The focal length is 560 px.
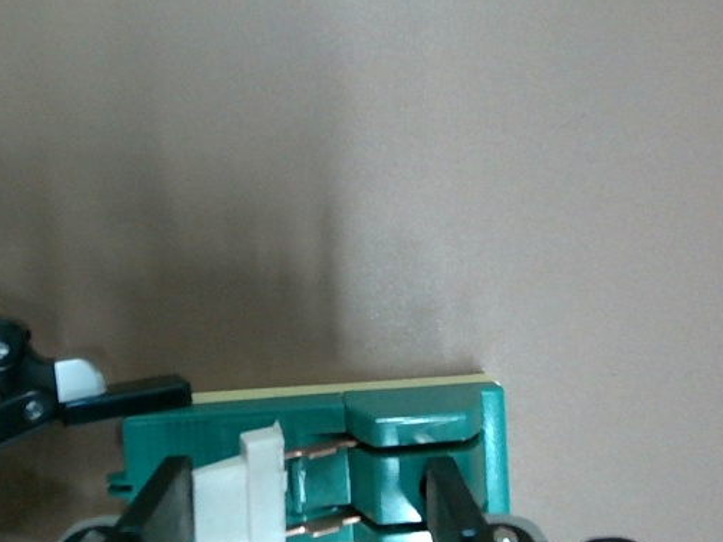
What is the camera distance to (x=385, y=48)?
0.660 ft

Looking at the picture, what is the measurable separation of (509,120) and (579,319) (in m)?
0.077

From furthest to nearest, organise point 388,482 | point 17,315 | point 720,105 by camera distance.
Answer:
point 720,105 > point 17,315 > point 388,482

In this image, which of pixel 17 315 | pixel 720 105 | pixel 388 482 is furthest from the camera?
pixel 720 105

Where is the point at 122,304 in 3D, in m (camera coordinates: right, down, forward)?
(-0.083, 0.012, 0.191)

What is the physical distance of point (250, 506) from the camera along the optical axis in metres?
0.146

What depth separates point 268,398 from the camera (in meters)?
0.177

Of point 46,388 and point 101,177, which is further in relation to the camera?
point 101,177

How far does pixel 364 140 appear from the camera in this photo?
0.655 feet

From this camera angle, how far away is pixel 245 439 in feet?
0.485

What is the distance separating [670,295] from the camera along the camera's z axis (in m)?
0.208

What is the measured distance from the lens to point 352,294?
19.8 cm

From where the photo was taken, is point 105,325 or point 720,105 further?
point 720,105

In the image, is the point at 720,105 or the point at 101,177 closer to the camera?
the point at 101,177

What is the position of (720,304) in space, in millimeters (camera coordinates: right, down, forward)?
(134, 12, 210)

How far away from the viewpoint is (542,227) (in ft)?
0.671

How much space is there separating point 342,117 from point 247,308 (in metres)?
0.076

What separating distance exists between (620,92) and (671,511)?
0.157 meters

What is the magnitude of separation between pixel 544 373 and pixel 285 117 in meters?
0.131

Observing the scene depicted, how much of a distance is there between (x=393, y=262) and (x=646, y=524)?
0.136 m

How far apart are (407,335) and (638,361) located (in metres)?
0.087

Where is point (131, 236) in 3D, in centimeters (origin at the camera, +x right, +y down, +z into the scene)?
(-8.0, -1.2, 19.2)

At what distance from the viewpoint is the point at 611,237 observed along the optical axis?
207 millimetres
